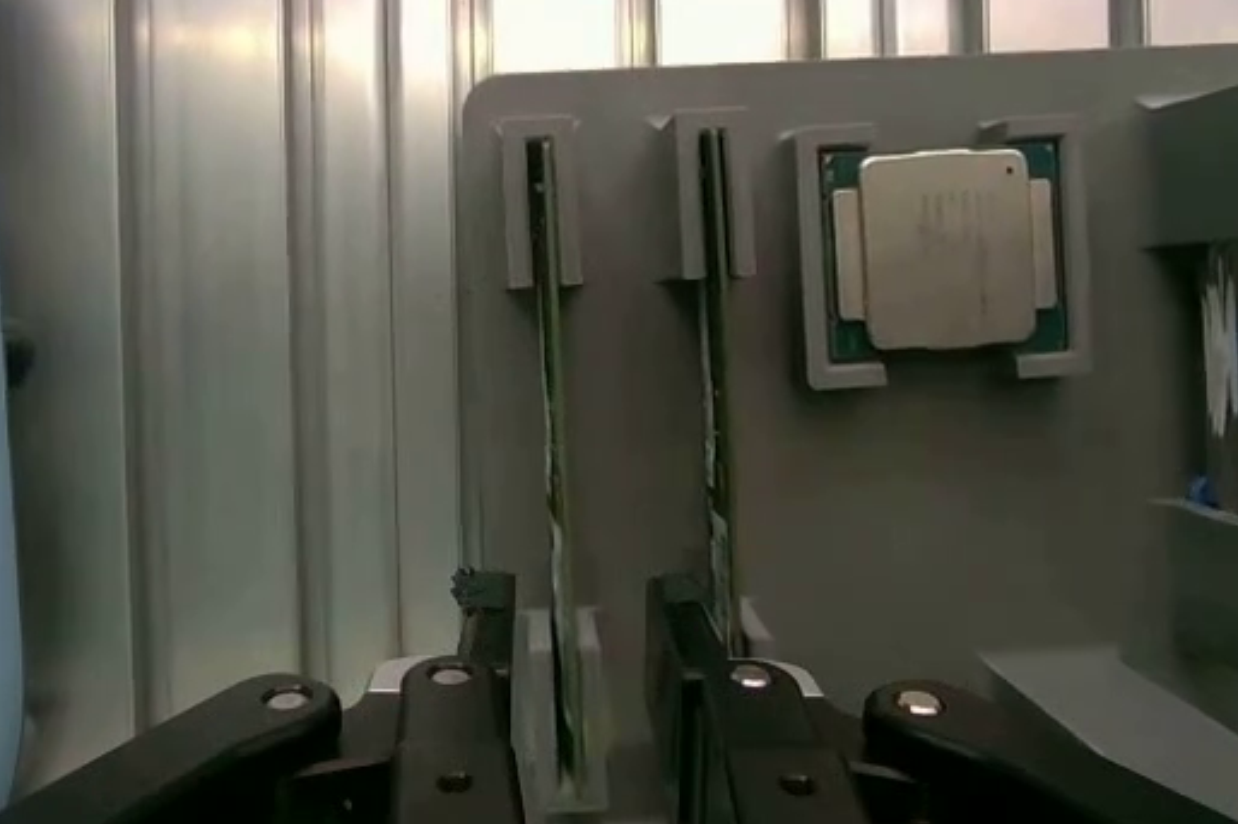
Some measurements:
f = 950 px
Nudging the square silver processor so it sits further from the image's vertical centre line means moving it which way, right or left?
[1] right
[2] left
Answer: 1
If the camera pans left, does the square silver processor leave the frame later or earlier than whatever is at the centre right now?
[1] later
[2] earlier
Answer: 2
